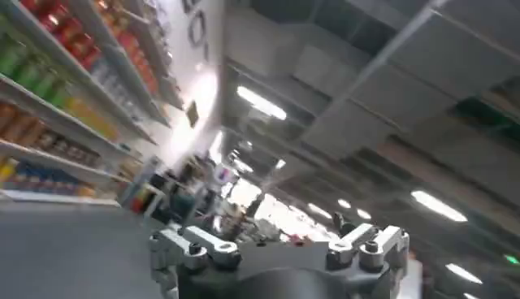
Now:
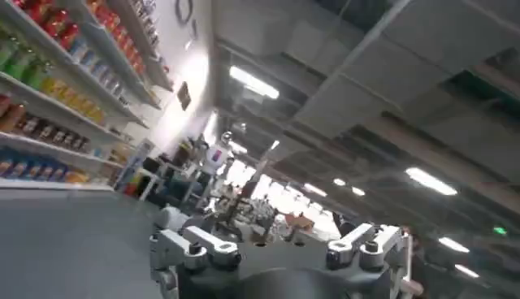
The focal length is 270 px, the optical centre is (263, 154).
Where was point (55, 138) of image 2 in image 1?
[69, 153]
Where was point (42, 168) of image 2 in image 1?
[54, 182]
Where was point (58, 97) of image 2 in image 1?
[75, 114]
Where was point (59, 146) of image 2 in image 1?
[72, 161]
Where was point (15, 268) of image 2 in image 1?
[24, 282]
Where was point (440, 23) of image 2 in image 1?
[445, 52]
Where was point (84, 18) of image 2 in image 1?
[106, 41]
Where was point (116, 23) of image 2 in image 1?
[135, 46]
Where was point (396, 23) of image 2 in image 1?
[402, 50]
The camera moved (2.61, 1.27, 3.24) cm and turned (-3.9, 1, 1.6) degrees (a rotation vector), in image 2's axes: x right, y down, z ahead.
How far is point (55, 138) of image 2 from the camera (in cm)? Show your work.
Same point in image 1: (69, 153)
Lens distortion: small
Corrected for the turn = (69, 153) rotated by (3.9, -1, -1.6) degrees = (61, 140)
Disparity in x = 61 − 55 = 6 px, too small to triangulate
Depth ≈ 215.2 cm
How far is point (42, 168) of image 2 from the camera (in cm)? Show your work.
Same point in image 1: (54, 182)
Lens distortion: small
Corrected for the turn = (54, 182) rotated by (3.9, -1, -1.6) degrees = (48, 170)
Disparity in x = 48 − 42 = 6 px, too small to triangulate
Depth ≈ 218.7 cm
